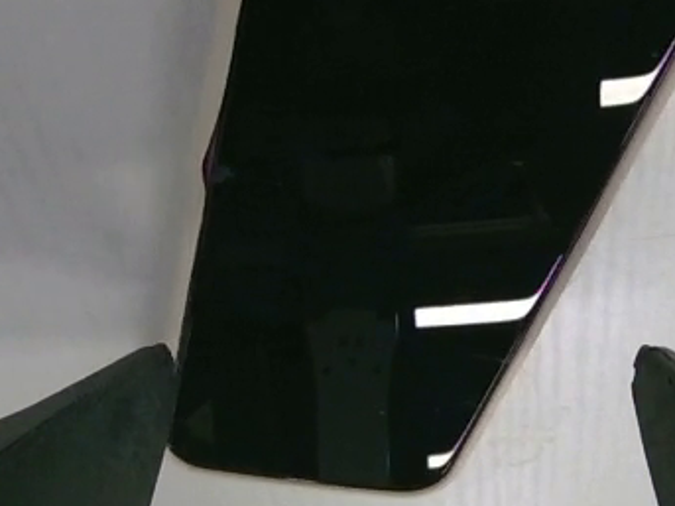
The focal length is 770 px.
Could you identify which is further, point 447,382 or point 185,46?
point 447,382

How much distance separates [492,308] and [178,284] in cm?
6.7

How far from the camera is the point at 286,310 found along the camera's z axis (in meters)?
0.164

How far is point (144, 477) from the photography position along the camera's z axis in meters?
0.136

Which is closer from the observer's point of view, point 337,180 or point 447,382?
point 337,180

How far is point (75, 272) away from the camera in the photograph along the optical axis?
0.552 feet

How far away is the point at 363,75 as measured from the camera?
13.3cm

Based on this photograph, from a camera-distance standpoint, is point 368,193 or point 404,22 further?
point 368,193

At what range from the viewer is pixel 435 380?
0.177 metres

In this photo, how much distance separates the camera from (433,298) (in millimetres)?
163

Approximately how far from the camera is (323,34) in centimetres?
12.8

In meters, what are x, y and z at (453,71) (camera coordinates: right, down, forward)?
(0.020, -0.031, 0.132)

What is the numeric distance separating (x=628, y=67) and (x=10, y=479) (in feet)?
0.368

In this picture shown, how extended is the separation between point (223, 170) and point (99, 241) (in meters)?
0.036

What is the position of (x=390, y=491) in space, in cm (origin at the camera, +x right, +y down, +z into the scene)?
(1.4, 6.3, 20.1)

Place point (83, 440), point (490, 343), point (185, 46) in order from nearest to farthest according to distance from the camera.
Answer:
point (83, 440)
point (185, 46)
point (490, 343)

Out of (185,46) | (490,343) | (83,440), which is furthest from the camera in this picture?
(490,343)

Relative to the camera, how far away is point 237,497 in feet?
0.722

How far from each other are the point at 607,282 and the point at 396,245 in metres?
0.052

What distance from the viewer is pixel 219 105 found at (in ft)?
0.449

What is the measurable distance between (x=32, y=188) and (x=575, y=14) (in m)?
0.106

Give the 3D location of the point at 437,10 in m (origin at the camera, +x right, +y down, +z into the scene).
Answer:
(0.016, -0.039, 0.125)

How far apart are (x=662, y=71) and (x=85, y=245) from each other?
0.383 ft
